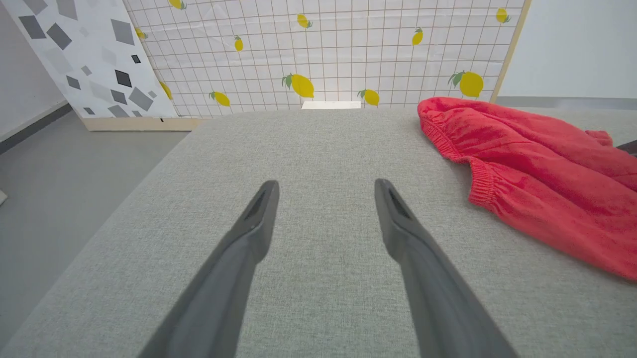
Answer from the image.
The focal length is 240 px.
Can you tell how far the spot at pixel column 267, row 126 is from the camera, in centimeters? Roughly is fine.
Approx. 40 centimeters.
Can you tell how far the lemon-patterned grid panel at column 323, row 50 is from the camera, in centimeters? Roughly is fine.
Approx. 82 centimeters.
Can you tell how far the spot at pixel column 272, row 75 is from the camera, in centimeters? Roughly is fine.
Approx. 90 centimeters.
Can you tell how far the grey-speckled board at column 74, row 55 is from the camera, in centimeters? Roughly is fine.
Approx. 94 centimeters.
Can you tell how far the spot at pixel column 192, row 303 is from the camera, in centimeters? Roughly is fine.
Approx. 6 centimeters.
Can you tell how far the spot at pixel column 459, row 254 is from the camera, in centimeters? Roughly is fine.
Approx. 20 centimeters.
